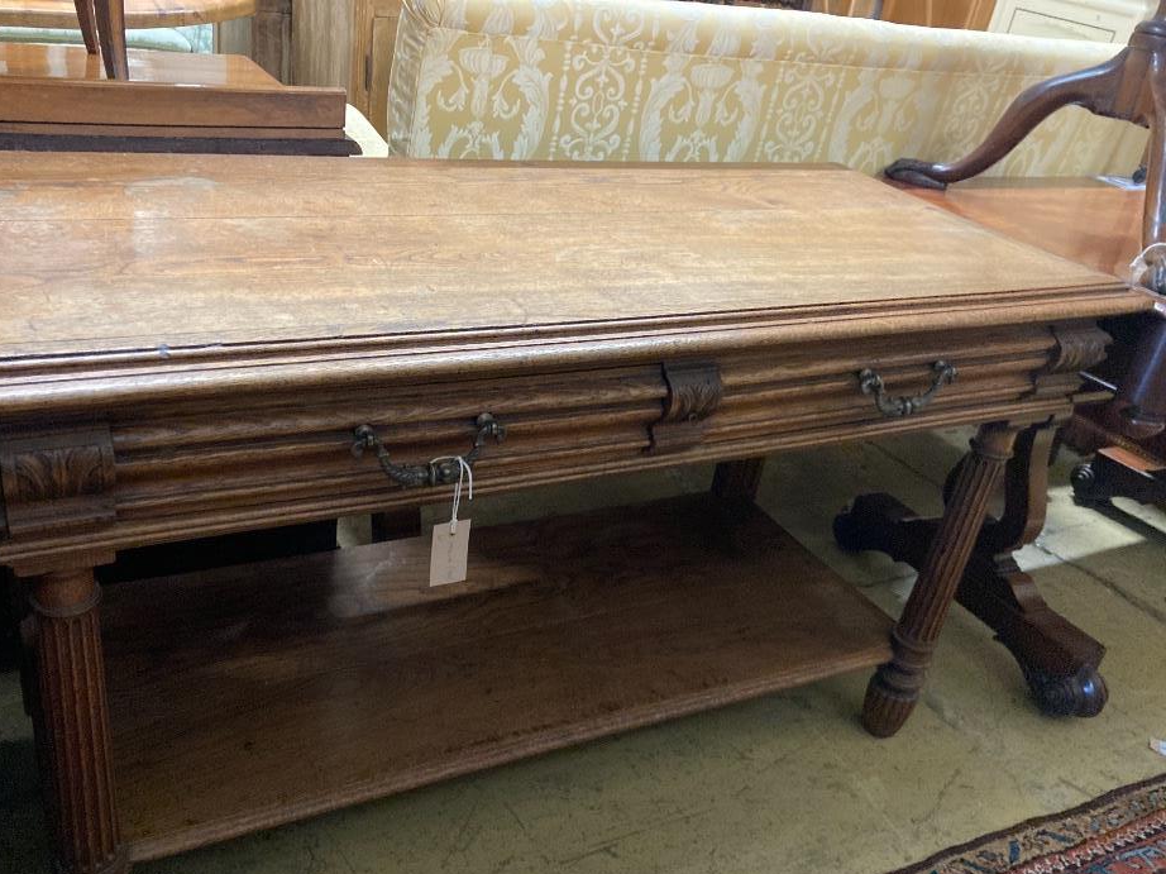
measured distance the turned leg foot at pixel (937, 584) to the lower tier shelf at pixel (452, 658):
2.5 ft
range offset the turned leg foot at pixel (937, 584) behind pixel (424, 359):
2.3 ft
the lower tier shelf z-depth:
7.1 ft
